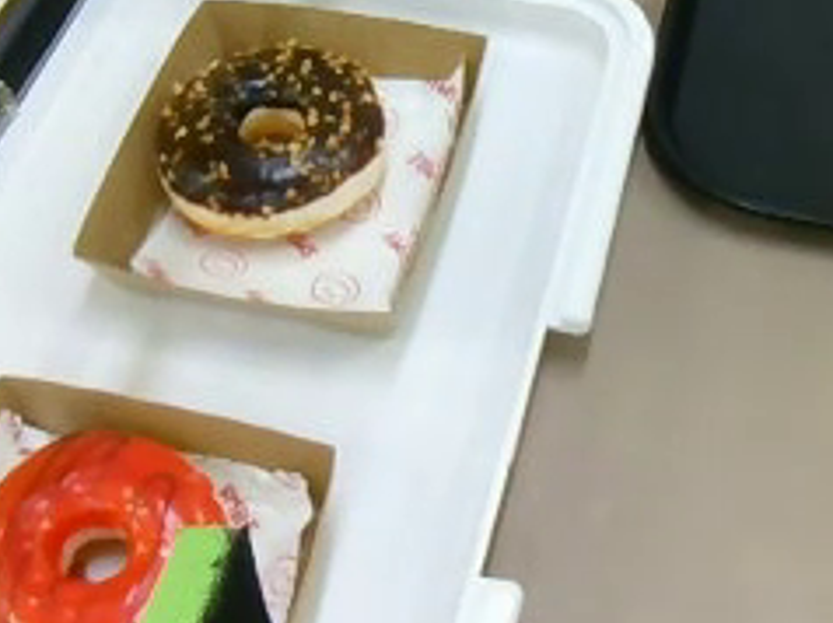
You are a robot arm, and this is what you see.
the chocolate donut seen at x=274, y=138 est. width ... 92 millimeters
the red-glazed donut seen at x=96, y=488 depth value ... 395 millimeters
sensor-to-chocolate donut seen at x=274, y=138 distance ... 492 millimeters
